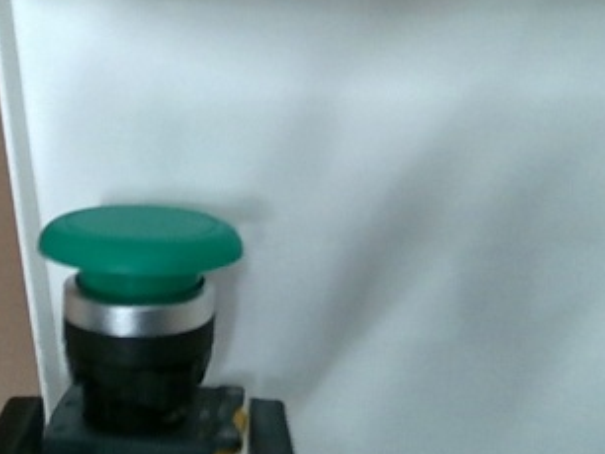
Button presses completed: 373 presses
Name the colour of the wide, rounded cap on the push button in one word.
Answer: Green
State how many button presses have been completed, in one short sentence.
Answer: 373 presses have been completed.
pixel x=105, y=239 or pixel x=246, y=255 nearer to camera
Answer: Pixel x=105, y=239 is nearer the lens.
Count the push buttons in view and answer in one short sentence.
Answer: There is one push button.
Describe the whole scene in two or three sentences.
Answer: A green mushroom-head push button with a silver ring and a black base sits at the lower left, between dark gripper fingers at the bottom edge. Behind it is a plain white surface with soft grey shadows, and a strip of brown shows at the far left.
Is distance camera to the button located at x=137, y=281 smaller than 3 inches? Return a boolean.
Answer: false
